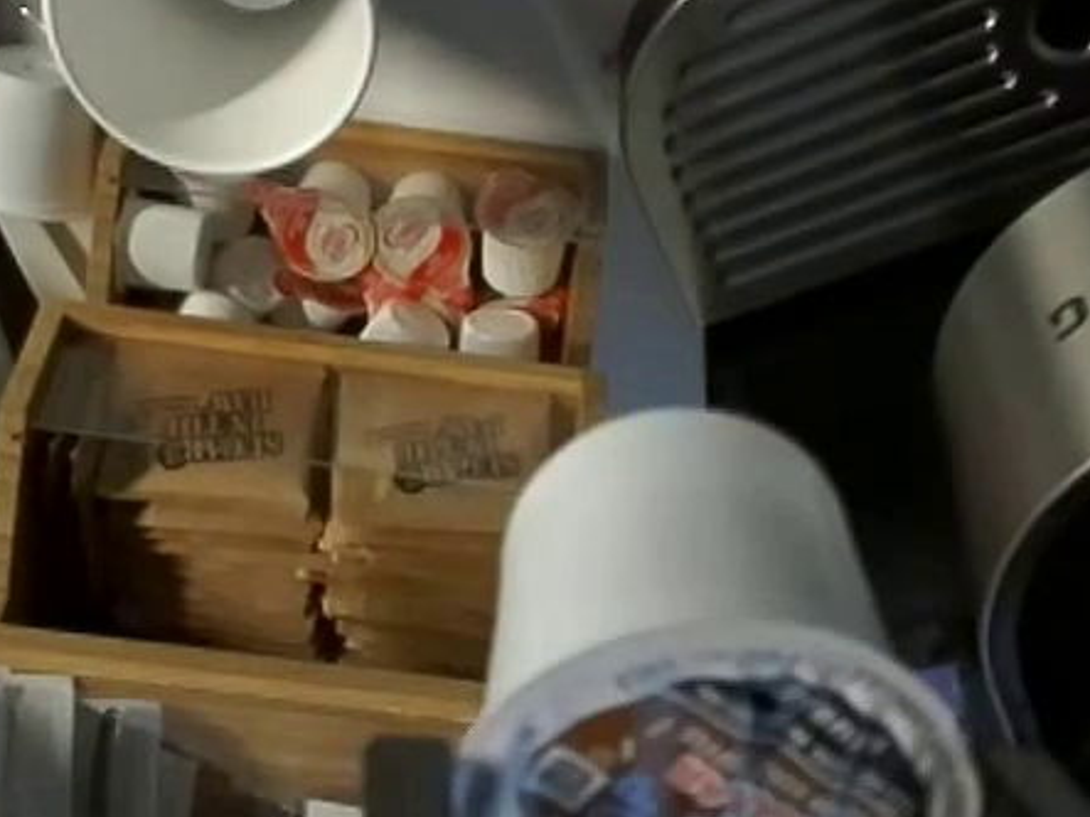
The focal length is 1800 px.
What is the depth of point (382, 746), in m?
0.161
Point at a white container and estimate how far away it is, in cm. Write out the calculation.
Location: (717, 766)
Edges: (487, 680), (970, 760)
Size in the image = √((970 - 487)² + (760 - 680)²) = 490 px
True size ≈ 4.4 cm
Distance = focal length · true size / size in the image = 1800 · 4.4 / 490 = 16.2 cm
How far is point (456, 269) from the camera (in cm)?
61.8
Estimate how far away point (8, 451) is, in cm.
49.4
